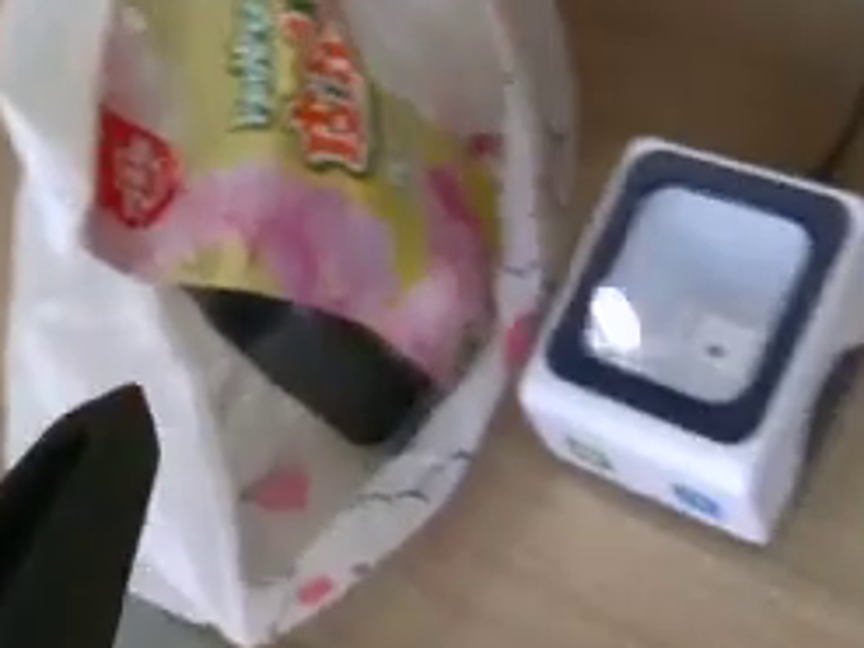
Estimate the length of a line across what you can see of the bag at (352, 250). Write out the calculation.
Real span: about 20.7 cm
Edges: (15, 250), (554, 250)
Apparent span = 554 - 15 = 539 px
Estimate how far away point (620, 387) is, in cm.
38.9
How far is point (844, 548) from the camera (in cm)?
40.3
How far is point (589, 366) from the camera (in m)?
0.396
